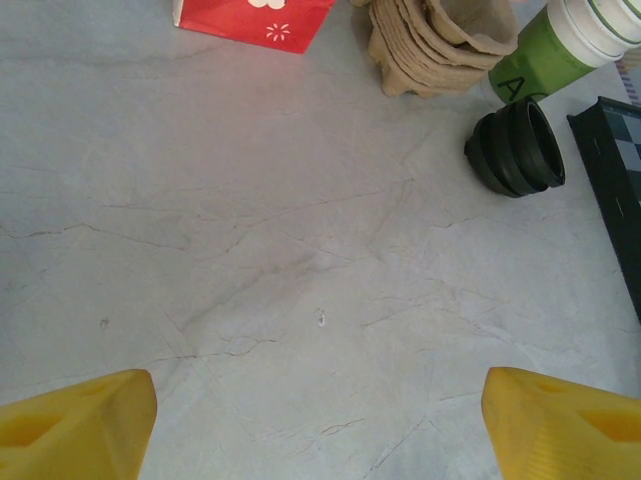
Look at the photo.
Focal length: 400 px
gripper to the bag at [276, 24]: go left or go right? left
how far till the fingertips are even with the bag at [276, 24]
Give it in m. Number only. 0.290
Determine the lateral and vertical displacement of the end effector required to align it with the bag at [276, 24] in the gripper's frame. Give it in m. 0.030 to the left, then 0.091 up
